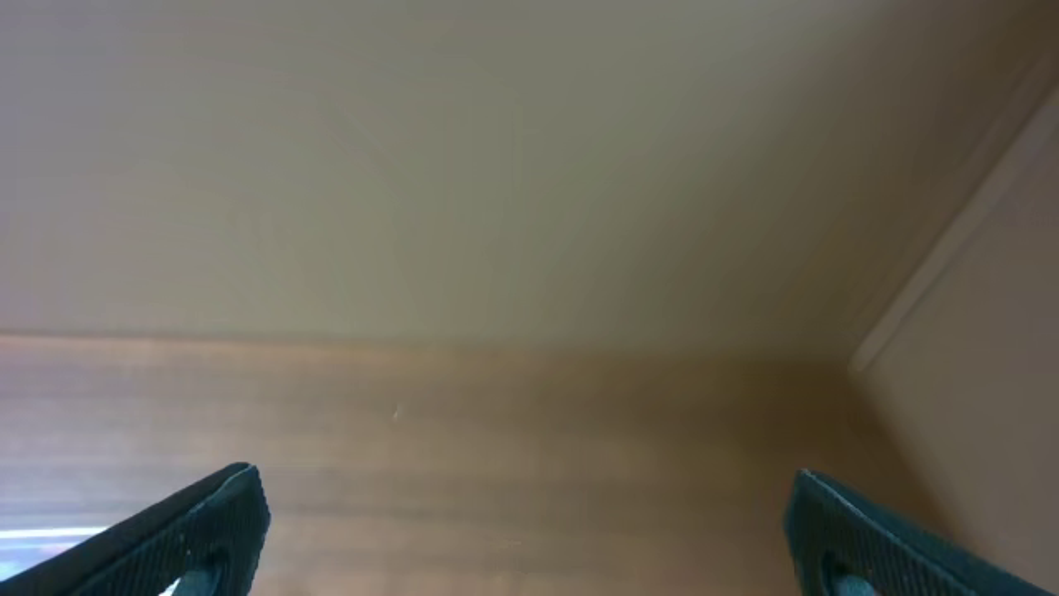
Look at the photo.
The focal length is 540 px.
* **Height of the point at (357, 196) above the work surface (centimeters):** 21.8
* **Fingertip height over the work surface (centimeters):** 42.6
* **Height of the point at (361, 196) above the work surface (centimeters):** 21.8
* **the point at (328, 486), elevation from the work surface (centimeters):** 0.0
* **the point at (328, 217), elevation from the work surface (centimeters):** 19.2
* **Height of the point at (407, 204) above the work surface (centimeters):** 21.1
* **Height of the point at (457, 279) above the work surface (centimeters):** 11.2
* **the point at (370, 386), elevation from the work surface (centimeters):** 0.0
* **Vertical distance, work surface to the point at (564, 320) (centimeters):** 4.9
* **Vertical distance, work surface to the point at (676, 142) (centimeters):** 29.2
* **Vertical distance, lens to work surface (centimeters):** 51.5
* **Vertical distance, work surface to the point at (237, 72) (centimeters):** 33.9
